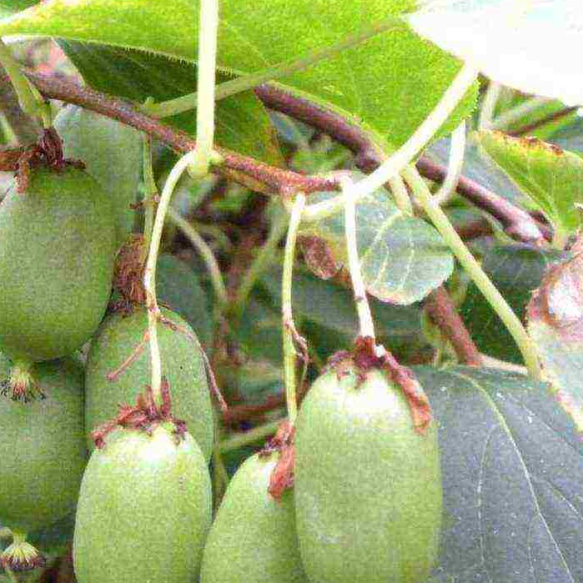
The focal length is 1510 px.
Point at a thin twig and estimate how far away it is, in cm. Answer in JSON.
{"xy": [424, 164], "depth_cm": 24.3}
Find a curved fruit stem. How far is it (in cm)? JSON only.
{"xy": [153, 272], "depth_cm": 17.4}
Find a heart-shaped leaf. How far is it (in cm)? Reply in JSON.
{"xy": [263, 27], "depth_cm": 17.7}
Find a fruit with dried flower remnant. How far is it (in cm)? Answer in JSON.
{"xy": [366, 490], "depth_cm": 15.4}
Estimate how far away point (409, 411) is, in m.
0.16
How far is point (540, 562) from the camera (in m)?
0.19
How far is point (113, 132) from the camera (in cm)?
20.6
